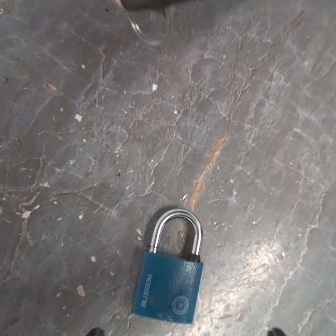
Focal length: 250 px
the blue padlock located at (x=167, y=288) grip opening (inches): 1.4
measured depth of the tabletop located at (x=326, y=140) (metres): 0.183
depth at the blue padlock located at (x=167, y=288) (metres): 0.147
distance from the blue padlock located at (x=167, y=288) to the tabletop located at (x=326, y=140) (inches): 5.8
